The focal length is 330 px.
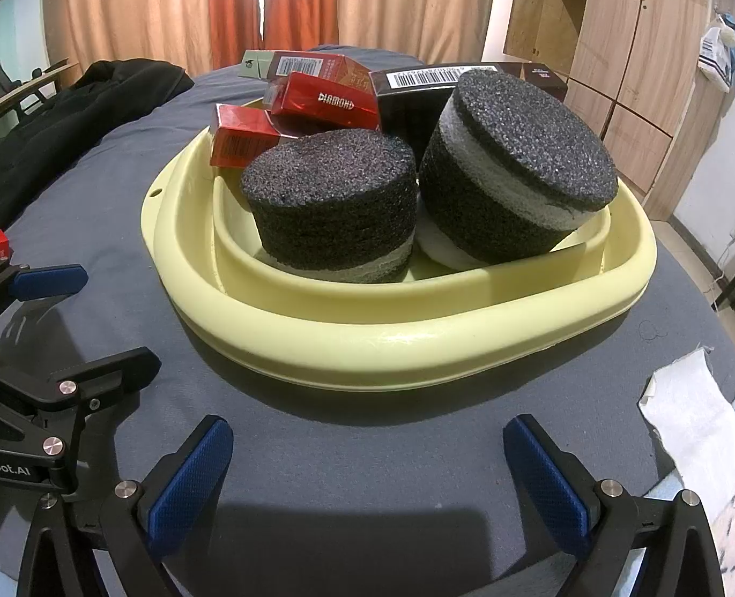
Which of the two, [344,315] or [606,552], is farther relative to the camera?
[344,315]

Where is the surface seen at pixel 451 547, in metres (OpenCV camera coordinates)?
(0.026, 0.077, 0.080)

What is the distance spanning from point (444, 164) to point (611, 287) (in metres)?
0.075

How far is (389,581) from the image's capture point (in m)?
0.074

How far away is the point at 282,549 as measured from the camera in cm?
8.0

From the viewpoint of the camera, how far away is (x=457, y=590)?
0.229ft

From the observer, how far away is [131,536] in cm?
4.4

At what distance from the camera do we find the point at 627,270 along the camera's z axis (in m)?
0.102

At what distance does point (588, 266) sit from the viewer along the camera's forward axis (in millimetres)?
118

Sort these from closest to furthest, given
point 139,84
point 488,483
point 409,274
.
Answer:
point 488,483, point 409,274, point 139,84

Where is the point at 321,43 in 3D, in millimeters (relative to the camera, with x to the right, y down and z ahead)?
(-222, -1249, 1260)

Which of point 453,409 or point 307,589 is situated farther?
point 453,409

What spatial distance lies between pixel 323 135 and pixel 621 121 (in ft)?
5.207

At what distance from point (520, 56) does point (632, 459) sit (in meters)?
1.965

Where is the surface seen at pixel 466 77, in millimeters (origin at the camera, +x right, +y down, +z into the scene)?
(32, -74, 90)

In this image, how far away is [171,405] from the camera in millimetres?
113

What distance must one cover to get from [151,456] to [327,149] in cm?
14.2

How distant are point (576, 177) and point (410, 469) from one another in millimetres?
107

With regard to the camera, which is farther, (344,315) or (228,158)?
(228,158)

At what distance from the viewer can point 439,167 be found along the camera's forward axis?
4.18 inches

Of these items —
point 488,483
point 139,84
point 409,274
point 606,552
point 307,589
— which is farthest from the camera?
point 139,84

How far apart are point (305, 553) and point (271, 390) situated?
2.40 inches

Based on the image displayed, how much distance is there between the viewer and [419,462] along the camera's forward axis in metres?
0.100
